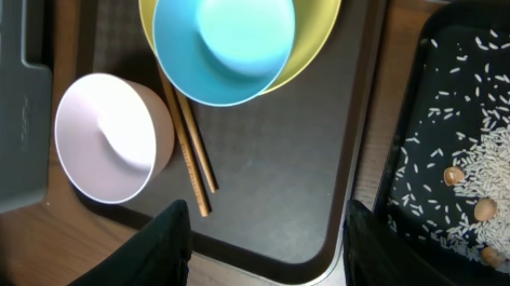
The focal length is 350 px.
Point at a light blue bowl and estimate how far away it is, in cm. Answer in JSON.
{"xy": [224, 19], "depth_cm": 31.0}
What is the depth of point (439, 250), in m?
0.266
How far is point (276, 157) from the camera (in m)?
0.308
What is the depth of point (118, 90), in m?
0.333
